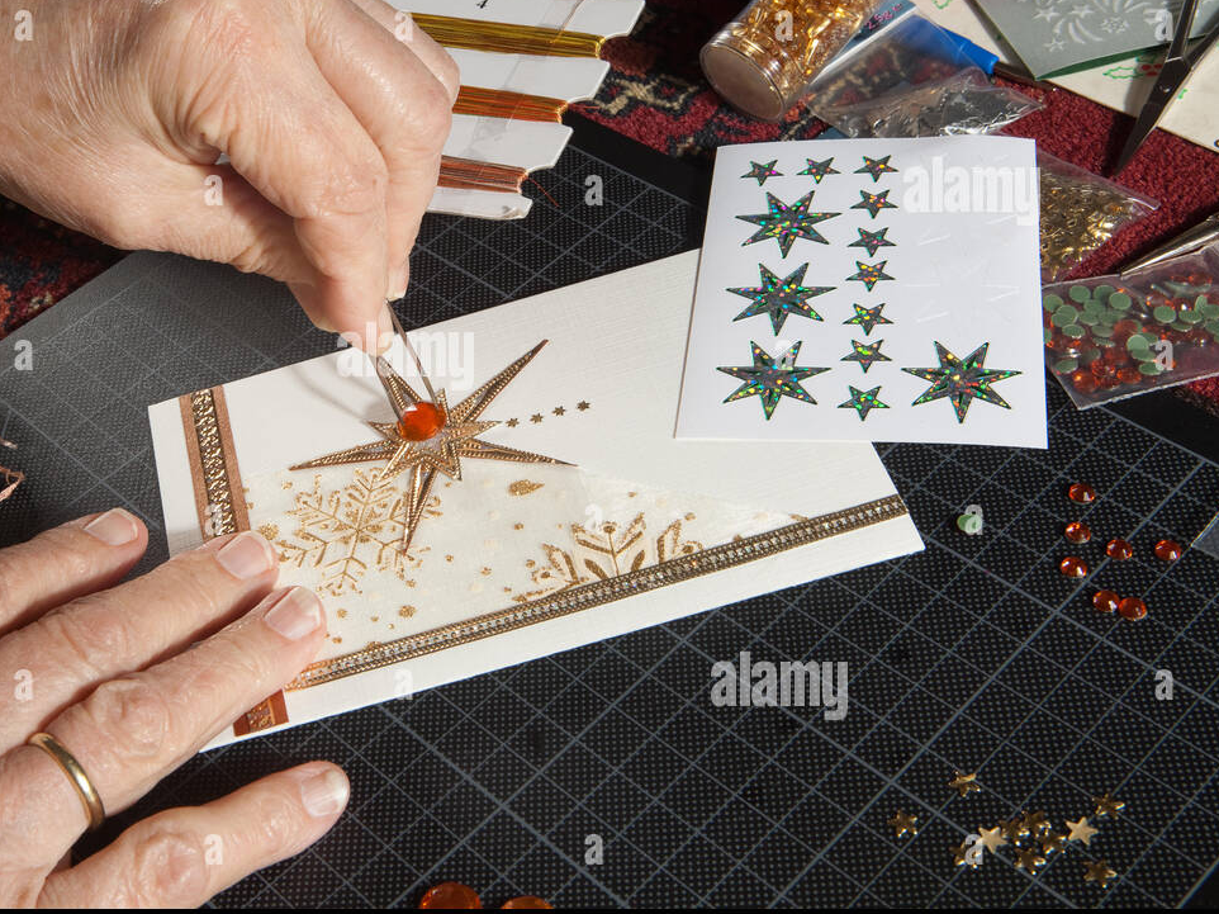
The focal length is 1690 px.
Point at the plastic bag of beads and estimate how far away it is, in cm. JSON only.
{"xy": [915, 88], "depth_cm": 51.7}
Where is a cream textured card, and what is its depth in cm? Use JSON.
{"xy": [513, 516], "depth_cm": 44.3}
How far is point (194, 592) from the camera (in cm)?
41.4
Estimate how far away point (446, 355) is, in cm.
47.8
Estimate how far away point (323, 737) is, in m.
0.413
